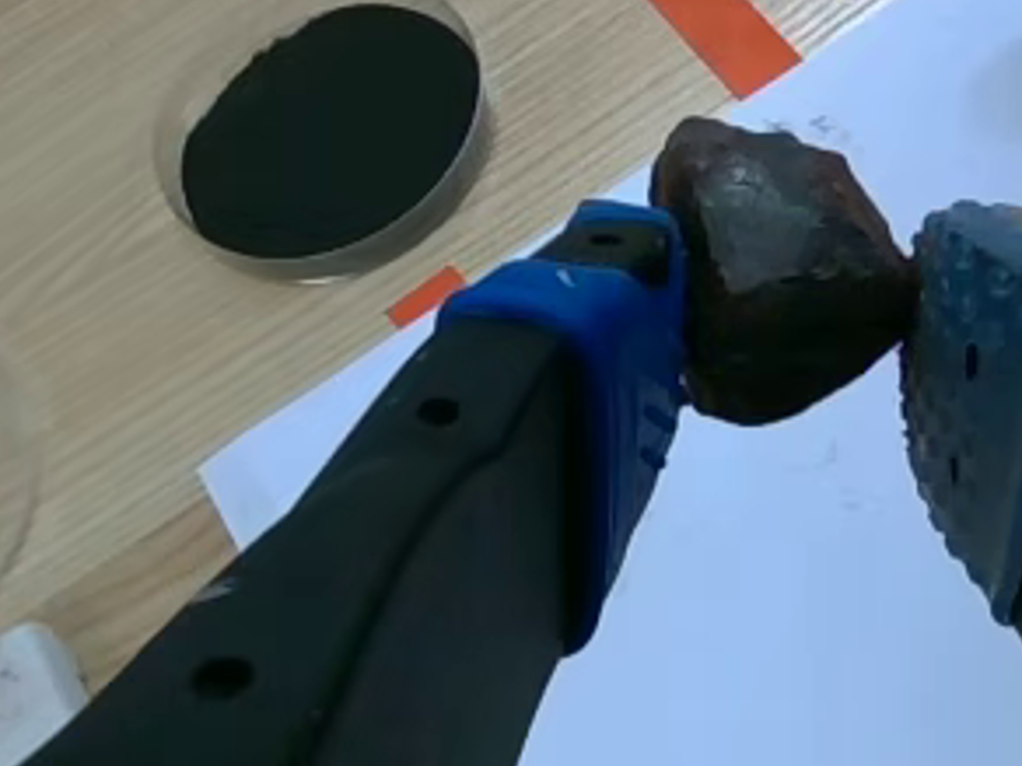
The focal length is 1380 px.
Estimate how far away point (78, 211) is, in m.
0.368
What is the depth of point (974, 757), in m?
0.270
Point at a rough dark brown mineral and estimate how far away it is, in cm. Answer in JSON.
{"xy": [803, 288], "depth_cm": 14.4}
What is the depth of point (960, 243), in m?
0.137
